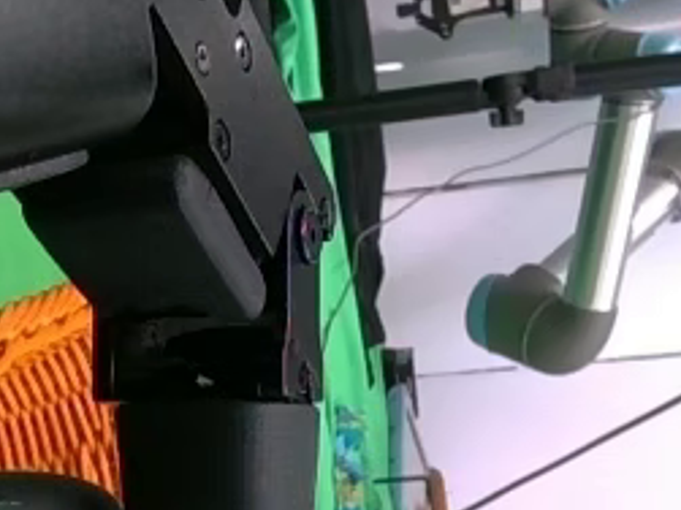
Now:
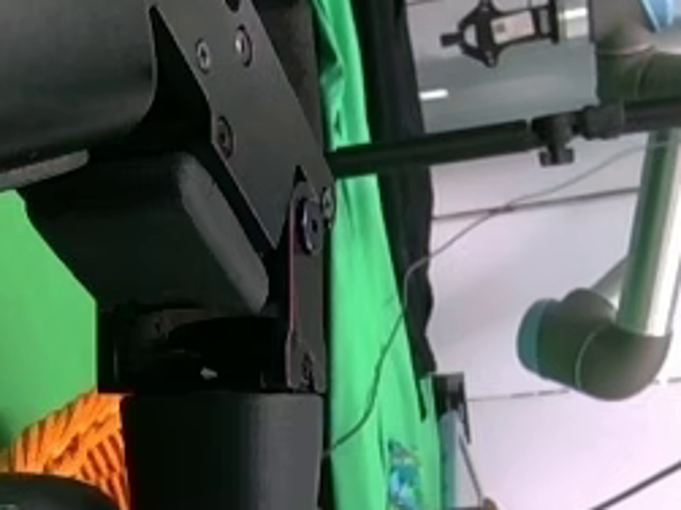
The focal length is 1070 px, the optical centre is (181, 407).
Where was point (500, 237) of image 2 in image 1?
[453, 213]
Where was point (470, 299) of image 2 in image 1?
[422, 276]
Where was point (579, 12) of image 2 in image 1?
out of view
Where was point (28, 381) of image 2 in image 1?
out of view
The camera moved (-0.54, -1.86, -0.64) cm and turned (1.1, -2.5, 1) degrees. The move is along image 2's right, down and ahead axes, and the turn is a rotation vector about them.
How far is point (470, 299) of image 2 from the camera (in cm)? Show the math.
In image 1: (422, 276)
Lens distortion: small
Corrected for the turn = (422, 276) rotated by (-1.1, 2.5, -1) degrees = (469, 291)
Shift in y = 291 - 299 = -8 px, too small to triangulate
Depth ≈ 195.8 cm
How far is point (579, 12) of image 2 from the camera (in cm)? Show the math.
In image 1: out of view, so can't triangulate
Depth ≈ 129.9 cm
